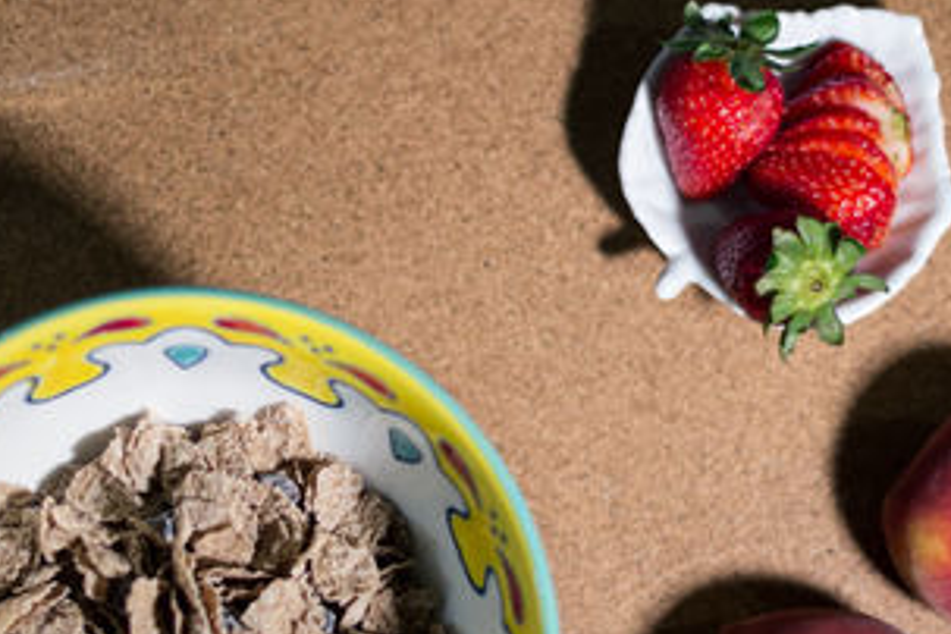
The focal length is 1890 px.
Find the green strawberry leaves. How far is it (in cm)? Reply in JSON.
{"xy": [739, 45], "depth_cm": 51.8}
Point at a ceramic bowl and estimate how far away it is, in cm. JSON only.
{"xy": [717, 214], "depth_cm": 54.8}
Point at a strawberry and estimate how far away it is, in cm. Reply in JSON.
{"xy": [720, 98], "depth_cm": 51.6}
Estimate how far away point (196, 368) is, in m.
0.47
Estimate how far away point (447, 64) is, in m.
0.55
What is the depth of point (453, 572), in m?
0.48
